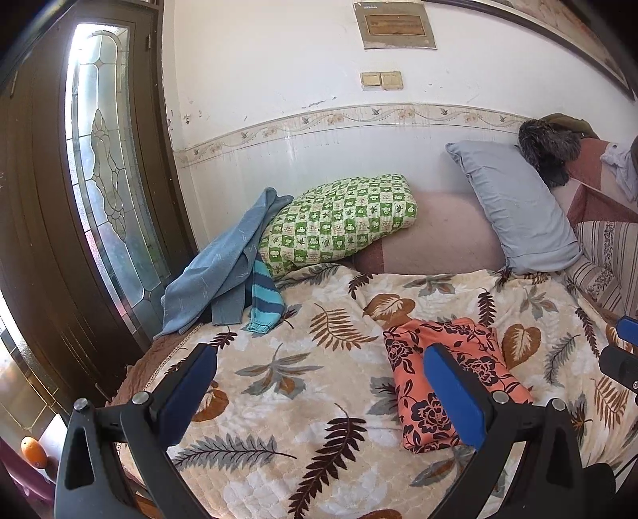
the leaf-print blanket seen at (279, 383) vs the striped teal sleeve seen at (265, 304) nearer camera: leaf-print blanket
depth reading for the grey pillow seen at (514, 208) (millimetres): 585
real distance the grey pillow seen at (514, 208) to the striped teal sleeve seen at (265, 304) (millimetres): 845
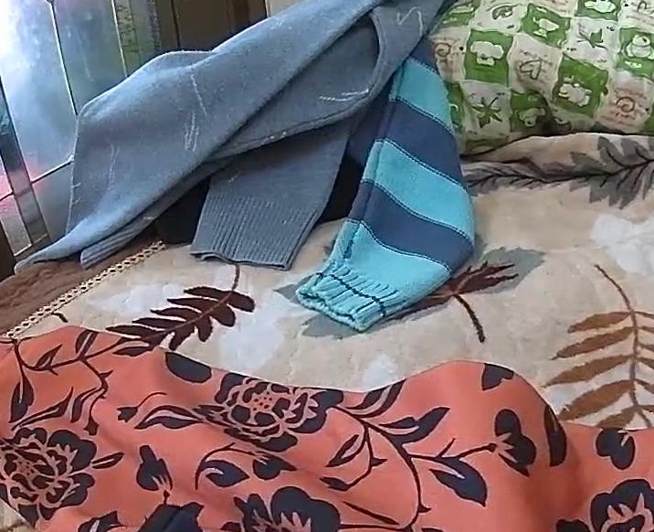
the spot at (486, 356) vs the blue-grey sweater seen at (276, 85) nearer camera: spot at (486, 356)
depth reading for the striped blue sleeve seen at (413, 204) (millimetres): 398
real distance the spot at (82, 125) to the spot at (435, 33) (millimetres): 312
